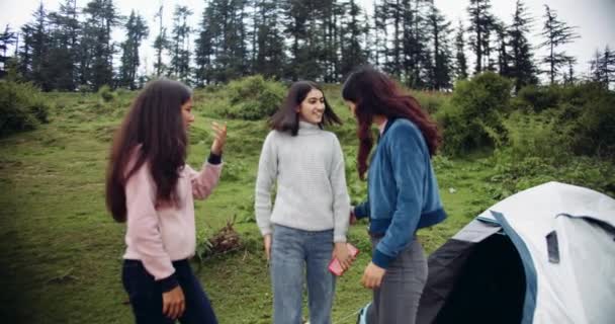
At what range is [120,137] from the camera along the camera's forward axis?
1.76 m

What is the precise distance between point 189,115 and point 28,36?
3360 cm

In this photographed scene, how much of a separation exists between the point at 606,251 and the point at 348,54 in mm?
30528

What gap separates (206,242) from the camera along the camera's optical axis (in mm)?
4508

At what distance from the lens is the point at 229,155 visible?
31.6 ft

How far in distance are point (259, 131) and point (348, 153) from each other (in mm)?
2922

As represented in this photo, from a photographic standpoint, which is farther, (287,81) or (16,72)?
(287,81)

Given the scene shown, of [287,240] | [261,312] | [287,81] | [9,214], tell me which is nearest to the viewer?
[287,240]

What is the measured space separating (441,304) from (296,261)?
1324mm

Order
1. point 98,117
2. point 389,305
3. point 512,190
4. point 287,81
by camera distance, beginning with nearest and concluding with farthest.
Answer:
point 389,305
point 512,190
point 98,117
point 287,81

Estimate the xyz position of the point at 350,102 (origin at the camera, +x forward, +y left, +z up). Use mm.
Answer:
(2061, -211, 291)

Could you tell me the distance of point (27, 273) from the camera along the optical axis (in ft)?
13.7

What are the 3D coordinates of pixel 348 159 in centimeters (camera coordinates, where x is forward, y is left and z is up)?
(719, -70, 4)

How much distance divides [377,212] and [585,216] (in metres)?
1.46

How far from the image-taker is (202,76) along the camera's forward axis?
112 ft

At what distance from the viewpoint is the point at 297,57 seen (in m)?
29.3

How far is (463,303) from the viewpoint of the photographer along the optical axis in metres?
3.29

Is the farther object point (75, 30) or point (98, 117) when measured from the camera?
point (75, 30)

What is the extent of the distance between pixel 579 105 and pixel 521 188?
234 inches

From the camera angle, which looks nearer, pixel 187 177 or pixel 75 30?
pixel 187 177

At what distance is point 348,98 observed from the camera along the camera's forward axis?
80.4 inches

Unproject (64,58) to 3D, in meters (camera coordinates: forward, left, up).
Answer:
(28.42, 16.51, 7.04)

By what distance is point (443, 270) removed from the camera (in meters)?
3.03
